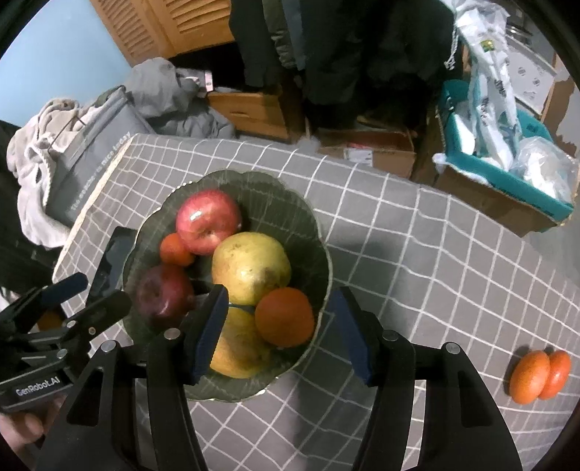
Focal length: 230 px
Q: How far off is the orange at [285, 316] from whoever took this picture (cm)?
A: Roughly 15.0 cm
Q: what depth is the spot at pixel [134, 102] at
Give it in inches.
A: Roughly 19.6 in
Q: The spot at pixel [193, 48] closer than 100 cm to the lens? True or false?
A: True
